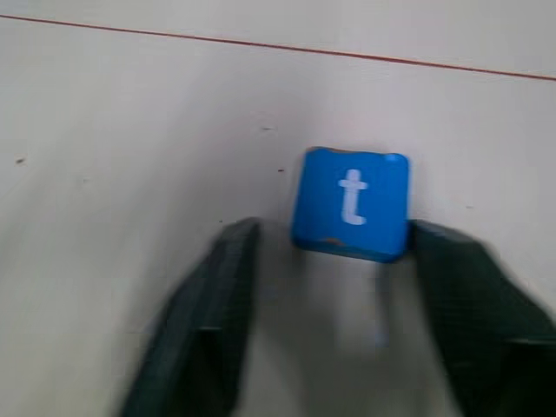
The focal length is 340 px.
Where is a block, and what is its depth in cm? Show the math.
Location: (350, 213)
Edges: (298, 195), (406, 210)
Span in pixels = √((406 − 298)² + (210 − 195)²) = 109 px
Actual span ≈ 3.1 cm
Depth = focal length × actual span ÷ span in pixels = 340 × 3.1 ÷ 109 = 9.7 cm
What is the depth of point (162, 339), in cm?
6.0
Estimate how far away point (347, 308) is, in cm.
9.6
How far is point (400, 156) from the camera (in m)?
0.10
